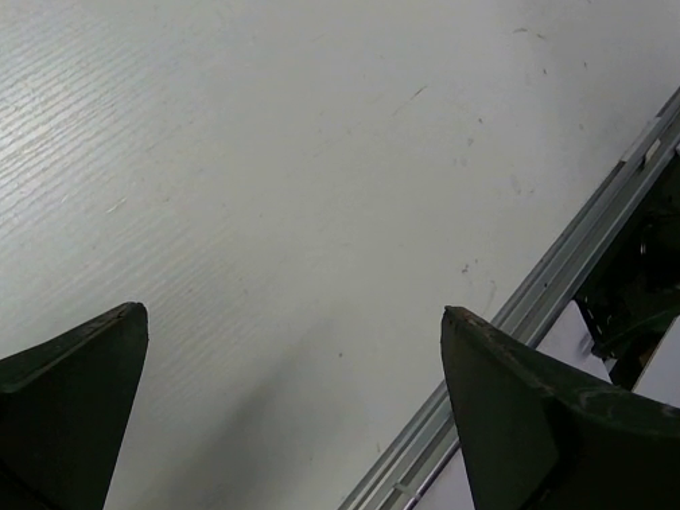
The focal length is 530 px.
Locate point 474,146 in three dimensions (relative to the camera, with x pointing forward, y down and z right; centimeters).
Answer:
(36.8, -7.5, 9.2)

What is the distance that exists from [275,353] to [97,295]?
97 mm

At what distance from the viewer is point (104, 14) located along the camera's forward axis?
24.4 cm

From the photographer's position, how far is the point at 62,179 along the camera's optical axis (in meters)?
0.232

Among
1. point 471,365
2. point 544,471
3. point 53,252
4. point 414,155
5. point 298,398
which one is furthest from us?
point 414,155

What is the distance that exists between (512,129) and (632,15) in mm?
195

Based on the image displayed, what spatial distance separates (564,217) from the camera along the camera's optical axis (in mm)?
417

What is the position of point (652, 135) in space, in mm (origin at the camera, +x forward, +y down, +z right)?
(485, -107, 278)

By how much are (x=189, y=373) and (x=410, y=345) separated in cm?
14.0

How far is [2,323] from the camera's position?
218 millimetres

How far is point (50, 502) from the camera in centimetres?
9.3

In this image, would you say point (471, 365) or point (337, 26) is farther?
point (337, 26)

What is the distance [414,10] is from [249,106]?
13.8 centimetres

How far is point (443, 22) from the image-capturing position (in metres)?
0.356

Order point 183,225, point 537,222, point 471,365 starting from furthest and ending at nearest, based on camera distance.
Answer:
point 537,222, point 183,225, point 471,365

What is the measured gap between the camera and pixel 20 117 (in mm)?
224

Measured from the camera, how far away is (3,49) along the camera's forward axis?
0.725 feet

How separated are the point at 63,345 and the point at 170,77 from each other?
190 millimetres

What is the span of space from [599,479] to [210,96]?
0.822 ft

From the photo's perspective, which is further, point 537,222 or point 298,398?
point 537,222

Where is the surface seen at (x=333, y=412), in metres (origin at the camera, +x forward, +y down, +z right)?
(0.304, 0.091, -0.004)

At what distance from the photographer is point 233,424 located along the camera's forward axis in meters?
0.272

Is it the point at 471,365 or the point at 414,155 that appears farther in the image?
the point at 414,155
